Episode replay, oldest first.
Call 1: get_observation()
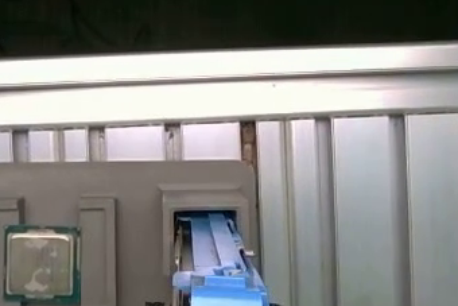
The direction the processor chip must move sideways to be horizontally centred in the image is right.
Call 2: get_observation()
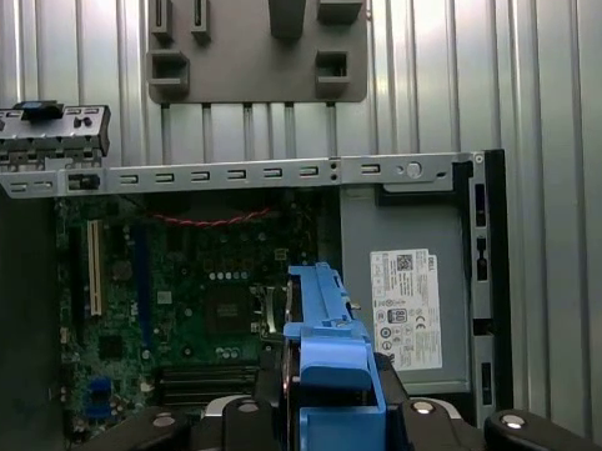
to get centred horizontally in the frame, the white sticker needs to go left.
